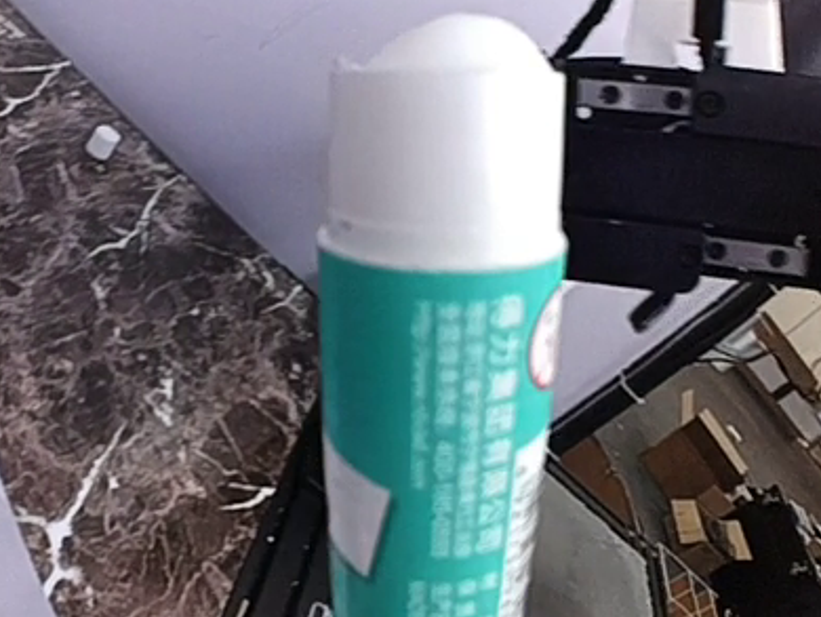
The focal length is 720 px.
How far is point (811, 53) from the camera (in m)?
0.24
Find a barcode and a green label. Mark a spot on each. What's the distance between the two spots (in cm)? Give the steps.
Barcode: pixel (533, 458), depth ~ 7.1 cm
Green label: pixel (438, 359), depth ~ 6.3 cm
Gap in the image plane ~ 1.5 cm
Depth gap = 7.1 - 6.3 = 0.8 cm
Total distance = sqrt(gap in the image plane**2 + depth gap**2) = sqrt(1.5**2 + 0.8**2) = 1.7 cm
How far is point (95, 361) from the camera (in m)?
0.47
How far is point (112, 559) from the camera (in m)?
0.38
